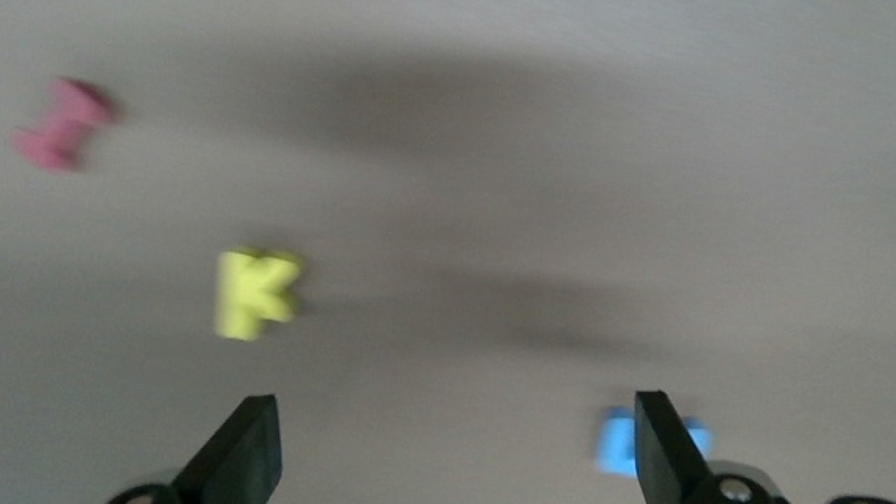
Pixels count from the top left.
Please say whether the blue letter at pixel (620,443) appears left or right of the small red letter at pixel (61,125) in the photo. right
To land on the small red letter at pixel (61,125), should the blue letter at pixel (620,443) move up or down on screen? up
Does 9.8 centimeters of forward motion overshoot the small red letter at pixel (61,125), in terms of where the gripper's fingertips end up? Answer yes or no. yes
